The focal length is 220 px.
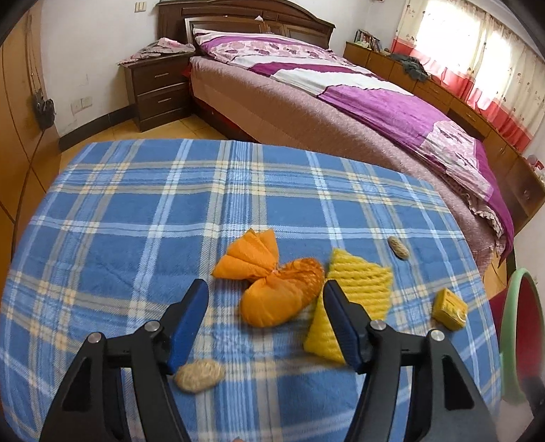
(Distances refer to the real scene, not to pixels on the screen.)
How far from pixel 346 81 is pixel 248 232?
1182 millimetres

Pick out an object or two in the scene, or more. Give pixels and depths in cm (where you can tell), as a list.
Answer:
- small yellow carton (449, 309)
- yellow foam fruit net (355, 286)
- orange plastic bag (271, 296): 11.6 cm
- blue plaid tablecloth (130, 219): 15.6 cm

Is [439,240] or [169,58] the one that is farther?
[169,58]

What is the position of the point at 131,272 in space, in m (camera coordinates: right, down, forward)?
(-0.102, 0.036, 0.129)

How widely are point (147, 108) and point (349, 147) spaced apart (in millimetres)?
1279

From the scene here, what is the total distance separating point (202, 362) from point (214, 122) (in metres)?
1.39

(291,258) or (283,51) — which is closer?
(291,258)

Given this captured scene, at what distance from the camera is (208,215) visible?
17.4cm

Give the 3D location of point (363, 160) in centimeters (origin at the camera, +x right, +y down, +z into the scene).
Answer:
(29.3, -19.5, 63.5)

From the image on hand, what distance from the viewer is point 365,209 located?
21.4cm

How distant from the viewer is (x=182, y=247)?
0.15m

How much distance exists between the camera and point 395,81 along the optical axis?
208.2 cm

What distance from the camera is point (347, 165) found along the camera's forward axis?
0.26 metres

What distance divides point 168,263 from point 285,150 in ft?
0.61

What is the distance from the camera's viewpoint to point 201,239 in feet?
0.52

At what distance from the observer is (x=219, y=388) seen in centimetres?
9.5

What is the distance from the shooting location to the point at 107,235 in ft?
0.47

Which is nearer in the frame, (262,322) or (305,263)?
(262,322)
